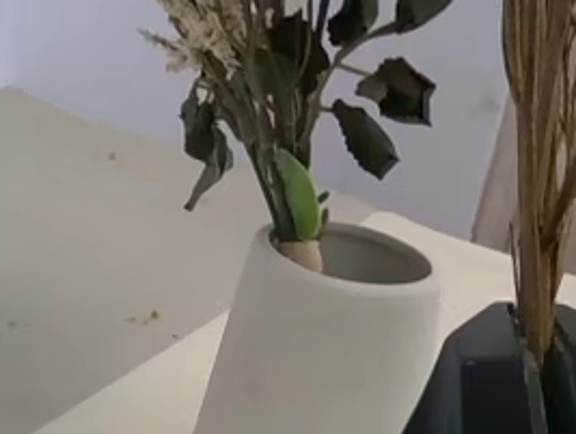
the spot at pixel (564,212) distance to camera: 8 cm
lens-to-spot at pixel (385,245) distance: 26 cm
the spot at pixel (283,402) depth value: 23 cm
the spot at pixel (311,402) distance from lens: 23 cm
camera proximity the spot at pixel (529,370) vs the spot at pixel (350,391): the spot at pixel (529,370)
